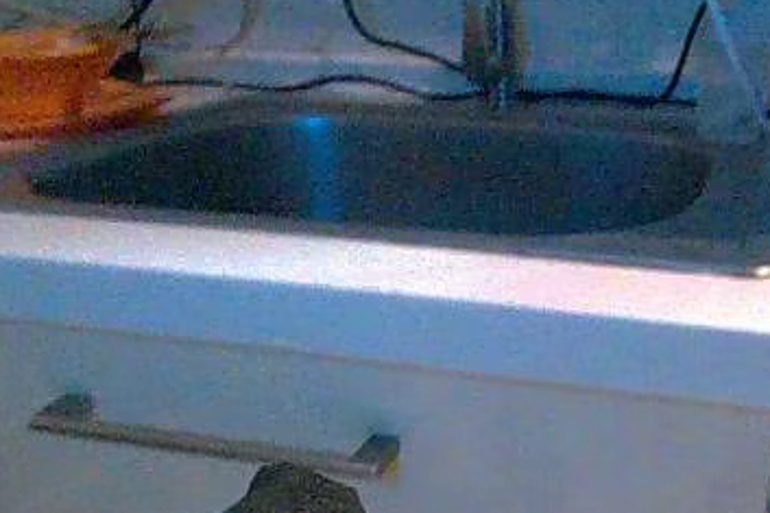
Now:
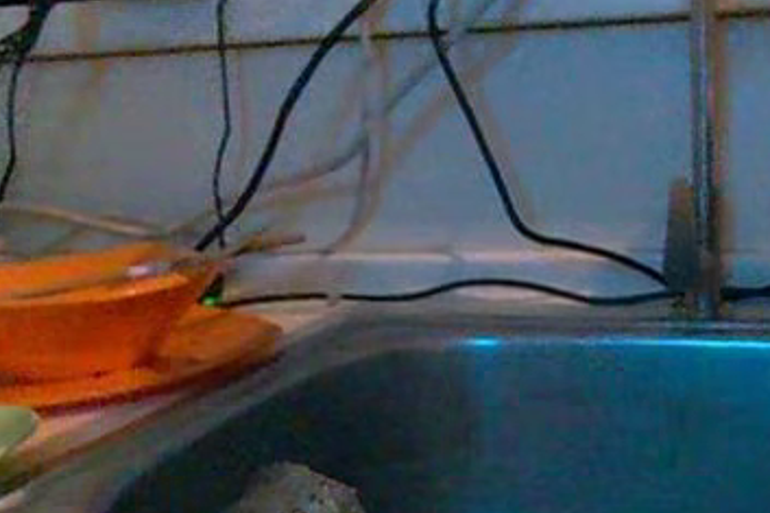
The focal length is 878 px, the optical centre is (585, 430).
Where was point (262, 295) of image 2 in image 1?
[173, 79]
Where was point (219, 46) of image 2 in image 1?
out of view
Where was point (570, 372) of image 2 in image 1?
[394, 145]
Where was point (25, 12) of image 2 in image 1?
out of view
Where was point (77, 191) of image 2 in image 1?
out of view
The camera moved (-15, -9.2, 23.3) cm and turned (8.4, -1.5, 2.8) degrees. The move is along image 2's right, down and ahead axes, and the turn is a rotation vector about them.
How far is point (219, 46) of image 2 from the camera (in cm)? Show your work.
Match in image 1: out of view, so can't triangulate
Estimated depth ≈ 64.6 cm
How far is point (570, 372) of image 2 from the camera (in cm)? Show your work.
Match in image 1: (394, 145)
Lens distortion: small
With the camera's turn undone = (394, 145) rotated by (-8.4, 1.5, -2.8) degrees = (414, 291)
Parallax in x = 414 - 570 = -156 px
Pixels from centre = 414 - 585 = -171 px
Depth = (focal length × move right - pixels from centre × move ahead) / parallax = (878 × (-15) - (-171) × 23.3) / (-156) = (-13170 - (-3984.3)) / (-156) = -9185.7 / (-156) = 58.9 cm
